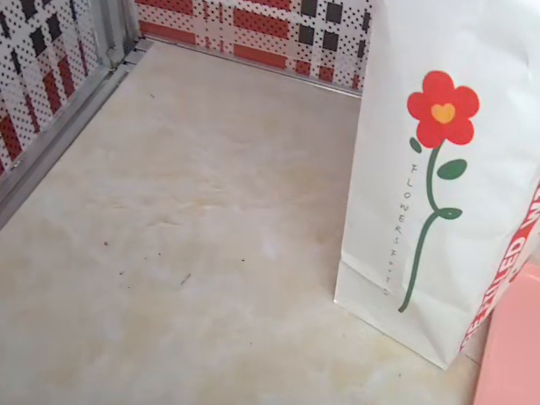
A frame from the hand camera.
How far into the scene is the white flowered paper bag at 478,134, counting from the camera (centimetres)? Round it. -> 26 centimeters
